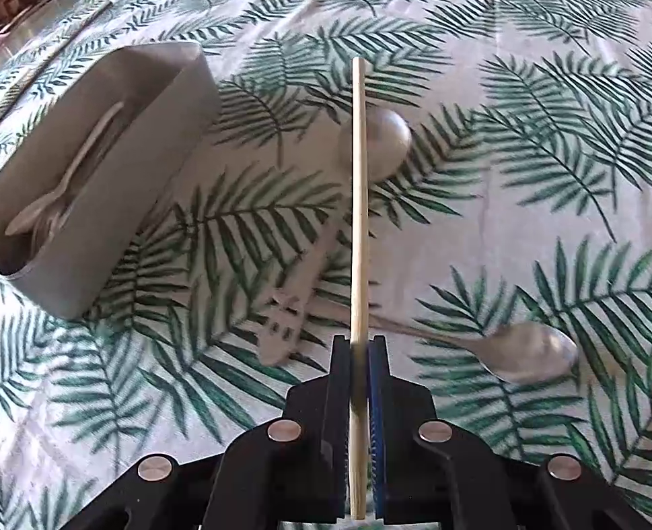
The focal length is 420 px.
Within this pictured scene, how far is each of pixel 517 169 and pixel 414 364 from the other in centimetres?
13.6

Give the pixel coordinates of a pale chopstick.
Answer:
[358, 197]

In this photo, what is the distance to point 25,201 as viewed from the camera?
25.9cm

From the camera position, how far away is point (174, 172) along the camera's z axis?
0.869ft

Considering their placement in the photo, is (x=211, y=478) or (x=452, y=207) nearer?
(x=211, y=478)

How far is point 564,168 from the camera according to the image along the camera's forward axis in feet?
0.726

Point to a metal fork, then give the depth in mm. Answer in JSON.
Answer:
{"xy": [282, 324], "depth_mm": 197}

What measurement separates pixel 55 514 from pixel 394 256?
0.773 ft

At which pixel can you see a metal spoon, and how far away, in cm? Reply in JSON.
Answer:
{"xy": [529, 347], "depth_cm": 17.1}

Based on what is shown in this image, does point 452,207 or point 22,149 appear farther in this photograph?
point 22,149

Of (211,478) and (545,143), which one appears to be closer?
(211,478)

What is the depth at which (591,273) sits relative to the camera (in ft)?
0.607

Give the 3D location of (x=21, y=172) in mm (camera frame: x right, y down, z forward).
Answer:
(-235, -67, 249)

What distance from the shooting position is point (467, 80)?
0.276 m

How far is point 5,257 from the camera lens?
237 millimetres

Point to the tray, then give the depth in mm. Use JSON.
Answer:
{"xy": [145, 197], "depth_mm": 243}

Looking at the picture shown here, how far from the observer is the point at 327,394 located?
0.098m

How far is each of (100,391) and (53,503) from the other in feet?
0.244

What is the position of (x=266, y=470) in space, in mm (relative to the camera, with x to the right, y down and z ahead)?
(-12, 39, 71)

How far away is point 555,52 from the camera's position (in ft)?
0.941

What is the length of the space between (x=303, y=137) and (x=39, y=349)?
0.728 feet
